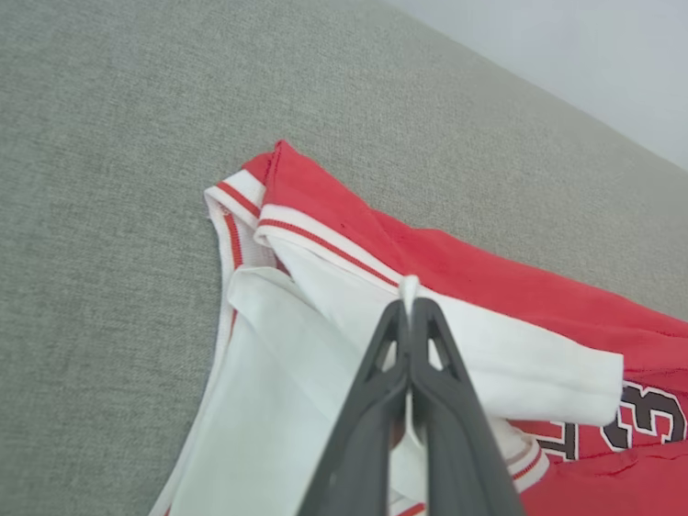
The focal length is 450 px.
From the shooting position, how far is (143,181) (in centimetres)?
18.5

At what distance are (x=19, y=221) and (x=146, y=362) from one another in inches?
2.47

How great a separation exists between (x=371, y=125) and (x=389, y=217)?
6.5cm

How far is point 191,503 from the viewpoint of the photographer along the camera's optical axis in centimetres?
14.4

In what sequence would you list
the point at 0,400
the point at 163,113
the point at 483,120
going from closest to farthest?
1. the point at 0,400
2. the point at 163,113
3. the point at 483,120

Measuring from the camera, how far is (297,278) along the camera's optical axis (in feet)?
0.547

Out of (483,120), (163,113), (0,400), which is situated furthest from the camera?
(483,120)

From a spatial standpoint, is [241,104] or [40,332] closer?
[40,332]

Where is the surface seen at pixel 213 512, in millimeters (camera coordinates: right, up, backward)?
(-41, -81, -145)

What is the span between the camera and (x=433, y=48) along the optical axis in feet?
1.088

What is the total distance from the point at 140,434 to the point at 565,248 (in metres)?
0.265

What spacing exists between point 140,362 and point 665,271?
1.231 ft

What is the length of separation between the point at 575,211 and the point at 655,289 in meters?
0.088

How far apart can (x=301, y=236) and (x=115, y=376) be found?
0.251ft

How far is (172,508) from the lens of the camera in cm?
14.3

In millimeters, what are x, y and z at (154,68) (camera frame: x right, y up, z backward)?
(-84, 85, -213)

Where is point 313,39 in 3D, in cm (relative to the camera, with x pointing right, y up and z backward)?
(-1.8, 13.1, -27.7)

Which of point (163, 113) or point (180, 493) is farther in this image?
point (163, 113)

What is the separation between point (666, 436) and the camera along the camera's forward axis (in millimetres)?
236

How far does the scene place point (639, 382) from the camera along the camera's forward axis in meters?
0.241

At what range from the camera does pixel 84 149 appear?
0.594ft

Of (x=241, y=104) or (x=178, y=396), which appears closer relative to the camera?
(x=178, y=396)

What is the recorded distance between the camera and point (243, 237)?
186mm
